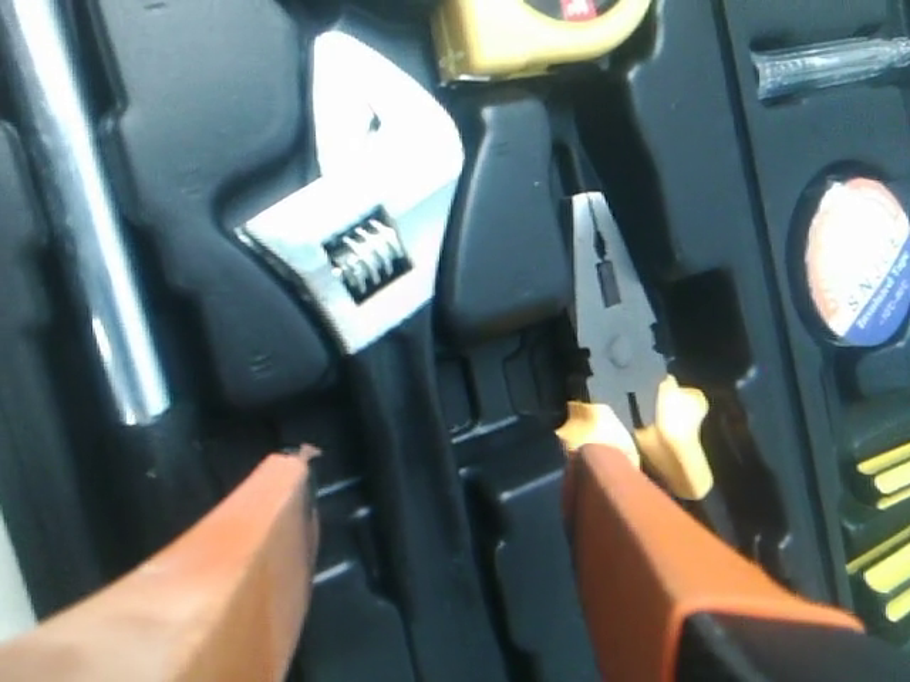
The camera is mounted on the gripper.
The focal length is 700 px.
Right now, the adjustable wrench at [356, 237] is 0.052 meters from the gripper tips.
